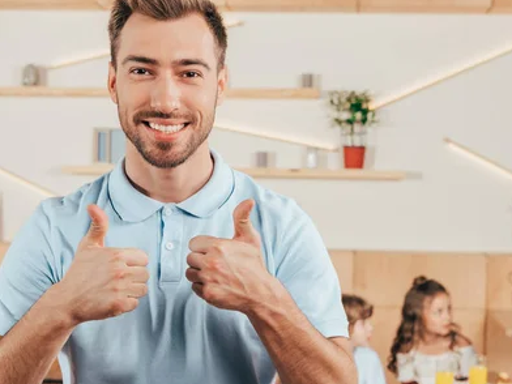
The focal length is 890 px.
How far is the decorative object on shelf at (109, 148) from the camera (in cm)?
452.7
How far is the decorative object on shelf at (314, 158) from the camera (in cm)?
452.3
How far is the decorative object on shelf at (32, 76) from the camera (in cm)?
455.9
